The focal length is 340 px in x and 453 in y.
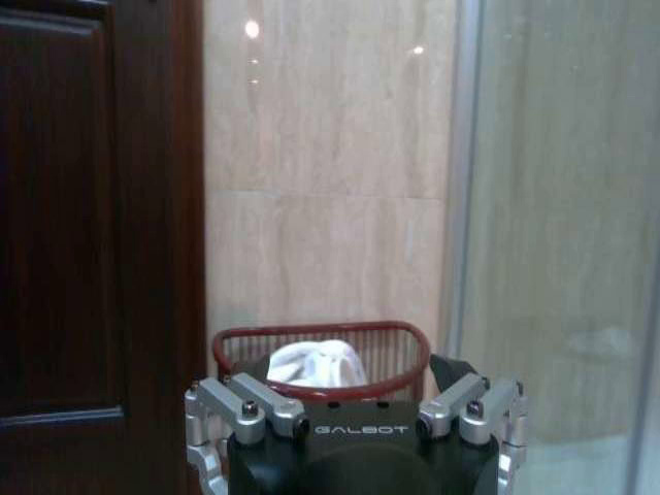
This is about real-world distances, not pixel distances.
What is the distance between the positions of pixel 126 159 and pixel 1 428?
491mm

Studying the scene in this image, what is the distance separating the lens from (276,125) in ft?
2.107

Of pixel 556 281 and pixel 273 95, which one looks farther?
pixel 556 281

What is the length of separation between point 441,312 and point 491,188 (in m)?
0.232

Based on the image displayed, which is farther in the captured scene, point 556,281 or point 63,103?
point 556,281

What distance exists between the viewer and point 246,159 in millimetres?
628

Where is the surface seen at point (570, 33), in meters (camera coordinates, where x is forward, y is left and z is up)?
(0.690, -0.495, 0.342)

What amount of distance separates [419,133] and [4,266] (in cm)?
85.4

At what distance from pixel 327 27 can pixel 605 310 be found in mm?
792

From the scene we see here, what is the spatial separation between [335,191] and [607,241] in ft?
2.072

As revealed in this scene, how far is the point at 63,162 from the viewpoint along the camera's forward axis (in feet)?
2.123

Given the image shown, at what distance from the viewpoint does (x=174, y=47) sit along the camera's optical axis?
1.893 feet

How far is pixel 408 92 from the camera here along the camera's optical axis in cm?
68.6

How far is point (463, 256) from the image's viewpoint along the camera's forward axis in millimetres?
720

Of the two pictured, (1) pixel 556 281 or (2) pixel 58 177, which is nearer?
(2) pixel 58 177

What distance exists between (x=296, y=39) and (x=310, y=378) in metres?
0.470

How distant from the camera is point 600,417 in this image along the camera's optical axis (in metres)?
0.815

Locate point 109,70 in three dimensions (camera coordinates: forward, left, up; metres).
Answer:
(0.658, 0.443, 0.271)

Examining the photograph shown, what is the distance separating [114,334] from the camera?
0.700 meters

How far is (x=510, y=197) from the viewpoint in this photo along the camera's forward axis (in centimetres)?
73.6

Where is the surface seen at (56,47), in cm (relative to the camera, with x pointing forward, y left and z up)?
(63.9, 53.3, 29.5)
